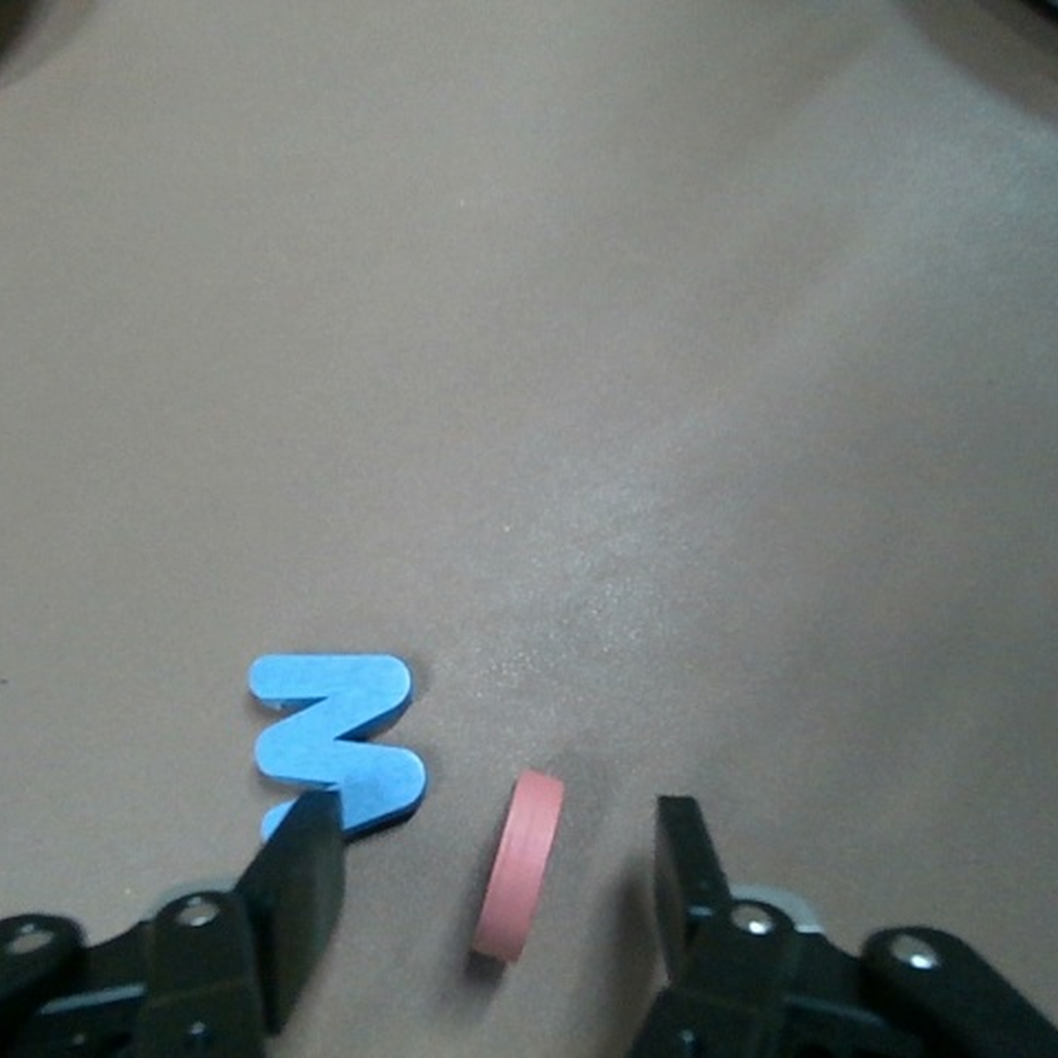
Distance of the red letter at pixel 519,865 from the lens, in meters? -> 0.134
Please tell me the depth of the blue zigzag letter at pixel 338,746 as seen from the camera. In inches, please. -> 6.4
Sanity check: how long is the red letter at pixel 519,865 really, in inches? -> 1.2
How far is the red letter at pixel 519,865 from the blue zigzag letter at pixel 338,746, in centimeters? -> 4.8
